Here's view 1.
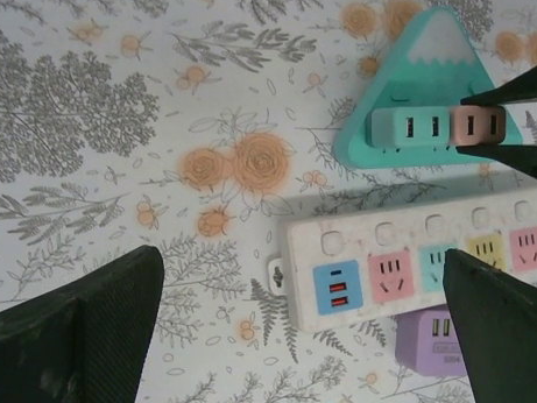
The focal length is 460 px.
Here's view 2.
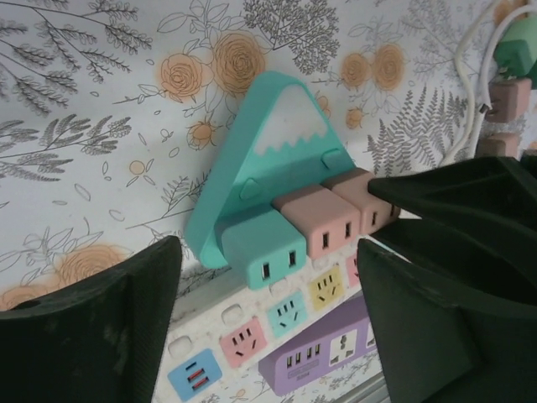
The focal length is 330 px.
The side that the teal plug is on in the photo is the right.
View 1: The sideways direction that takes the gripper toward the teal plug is right.
